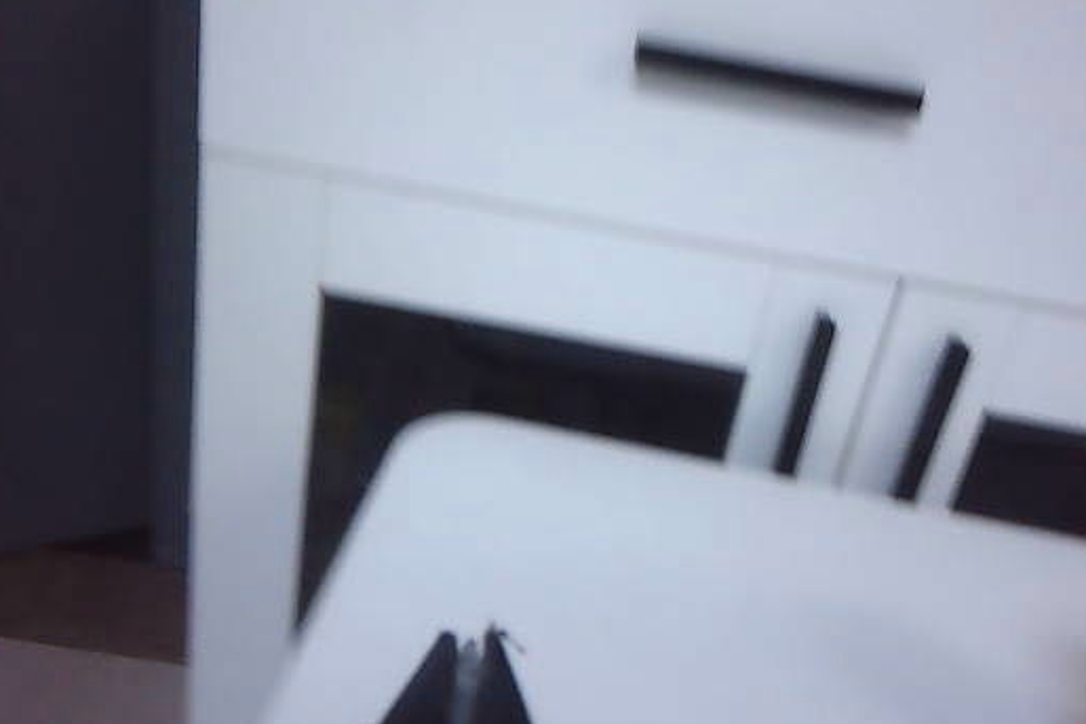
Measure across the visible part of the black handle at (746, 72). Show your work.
Real size ≈ 14.7 cm
Edge pixels: (636, 52), (920, 105)
Size in pixels = √((920 - 636)² + (105 - 52)²) = 289 px
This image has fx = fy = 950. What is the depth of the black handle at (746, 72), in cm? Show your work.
Distance = focal length × real size / size in pixels = 950 × 14.7 / 289 = 48.3 cm
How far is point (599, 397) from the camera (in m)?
0.587
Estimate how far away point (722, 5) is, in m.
0.491
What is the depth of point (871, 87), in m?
0.489
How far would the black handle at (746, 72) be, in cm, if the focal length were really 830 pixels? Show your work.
Distance = focal length × real size / size in pixels = 830 × 14.7 / 289 = 42.2 cm
